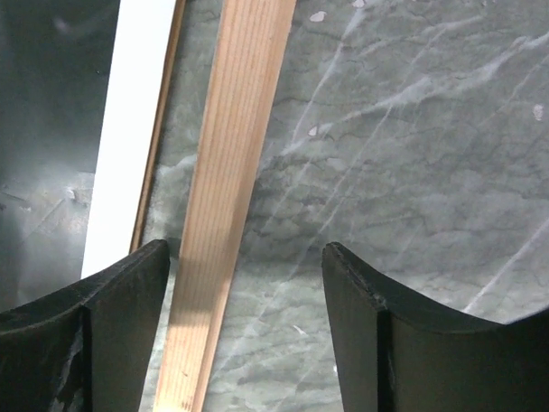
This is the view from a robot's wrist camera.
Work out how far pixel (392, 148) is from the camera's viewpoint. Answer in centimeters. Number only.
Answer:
14.2
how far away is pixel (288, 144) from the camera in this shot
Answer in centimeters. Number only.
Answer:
14.0
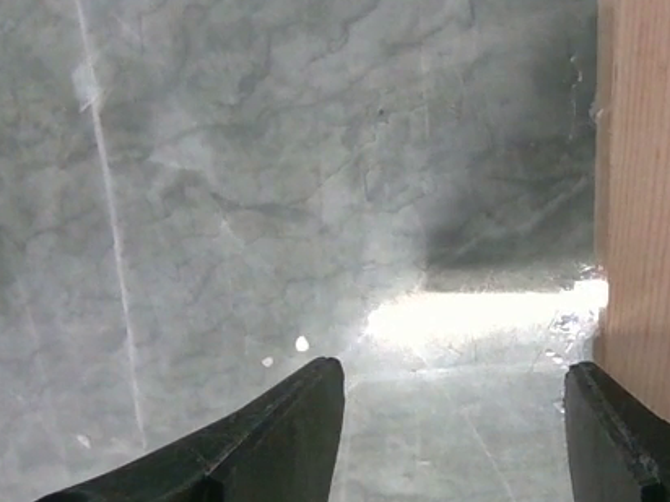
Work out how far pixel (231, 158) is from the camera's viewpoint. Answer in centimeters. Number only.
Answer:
18.3
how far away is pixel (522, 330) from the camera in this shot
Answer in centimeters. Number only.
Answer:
16.1
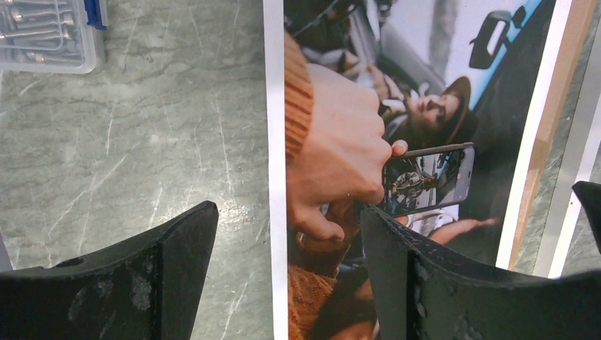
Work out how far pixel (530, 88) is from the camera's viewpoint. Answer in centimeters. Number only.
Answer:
31.7
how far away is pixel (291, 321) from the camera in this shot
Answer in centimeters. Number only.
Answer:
33.7
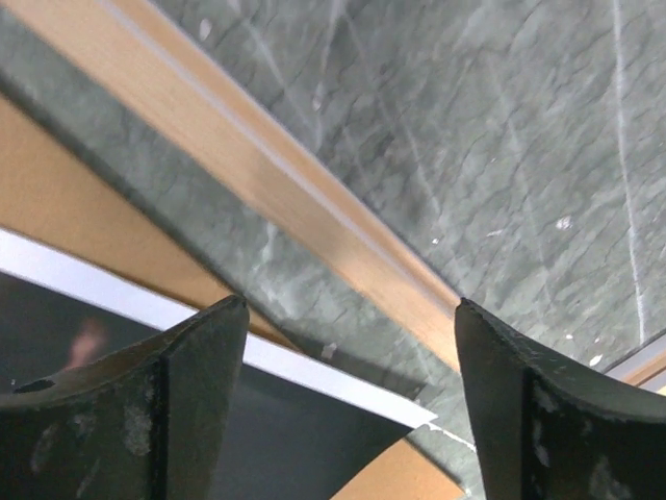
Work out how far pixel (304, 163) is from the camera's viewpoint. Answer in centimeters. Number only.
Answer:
14.8
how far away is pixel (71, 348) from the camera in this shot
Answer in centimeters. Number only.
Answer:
17.7
